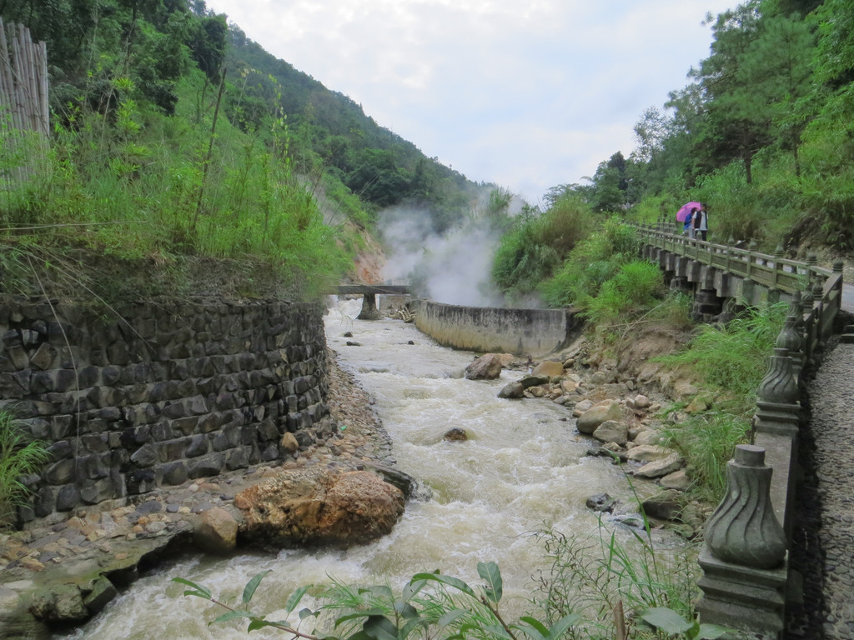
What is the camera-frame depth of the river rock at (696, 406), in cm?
802.3
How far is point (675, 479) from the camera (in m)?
6.555
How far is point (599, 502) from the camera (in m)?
6.332
